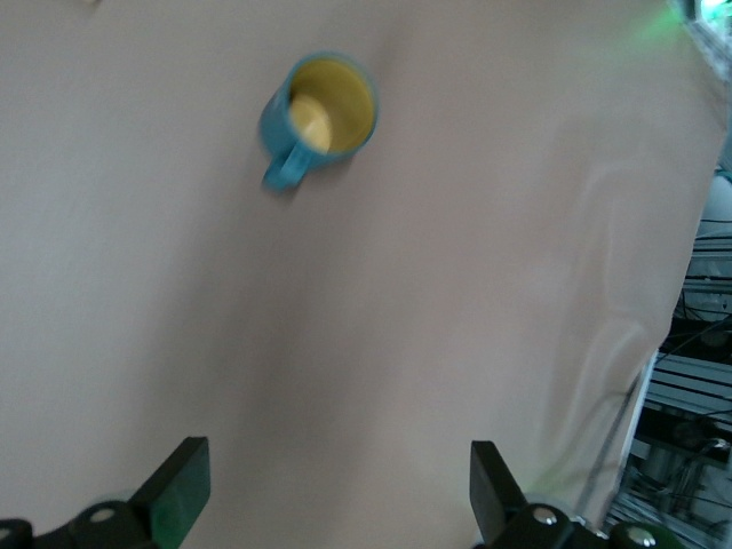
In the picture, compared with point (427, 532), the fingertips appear higher.
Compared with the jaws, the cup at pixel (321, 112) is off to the left.
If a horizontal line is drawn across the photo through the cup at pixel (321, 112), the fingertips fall below it.
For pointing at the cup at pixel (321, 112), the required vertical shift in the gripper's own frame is up.
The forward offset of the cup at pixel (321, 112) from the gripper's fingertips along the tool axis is 29.0 cm.
